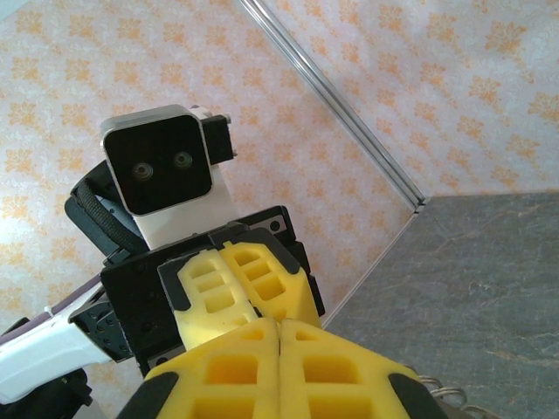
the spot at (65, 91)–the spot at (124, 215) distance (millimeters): 651
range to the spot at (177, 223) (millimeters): 177
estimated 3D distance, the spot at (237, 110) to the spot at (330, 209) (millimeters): 341
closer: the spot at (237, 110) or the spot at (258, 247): spot at (258, 247)
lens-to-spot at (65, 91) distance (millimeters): 709
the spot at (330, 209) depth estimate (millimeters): 886
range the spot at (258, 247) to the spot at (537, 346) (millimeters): 451
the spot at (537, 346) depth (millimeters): 420
